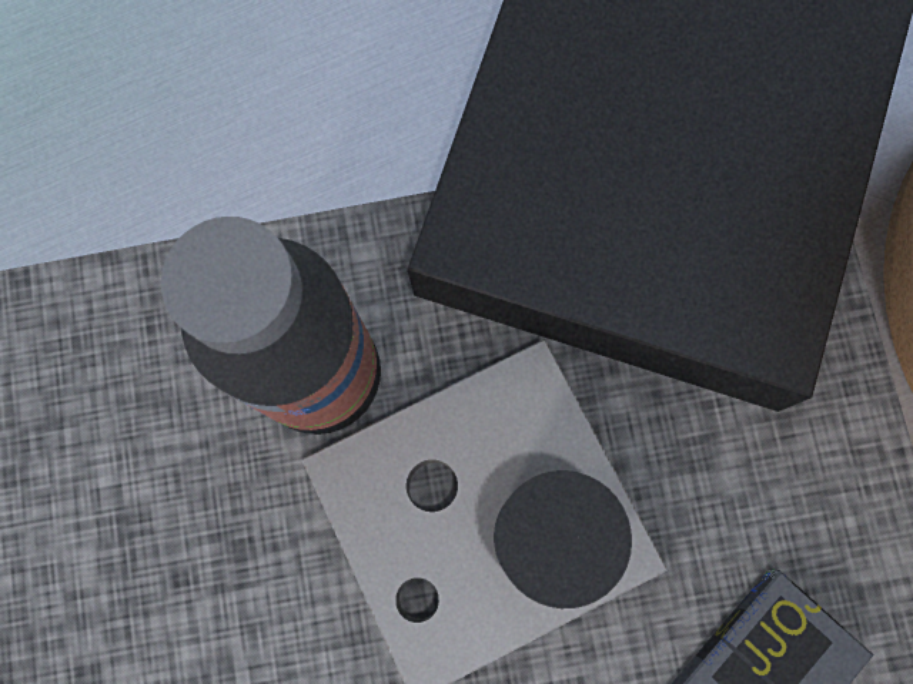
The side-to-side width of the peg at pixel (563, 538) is 38 mm.
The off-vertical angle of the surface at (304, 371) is 21 degrees.
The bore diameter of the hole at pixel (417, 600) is 14 mm.
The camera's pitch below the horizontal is 78 degrees.
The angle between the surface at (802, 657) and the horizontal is 0 degrees.
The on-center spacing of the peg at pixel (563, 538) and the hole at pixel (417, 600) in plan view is 48 mm.
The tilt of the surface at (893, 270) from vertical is 8 degrees.
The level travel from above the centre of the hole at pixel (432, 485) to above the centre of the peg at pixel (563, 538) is 43 mm.
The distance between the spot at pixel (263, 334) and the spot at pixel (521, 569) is 102 mm.
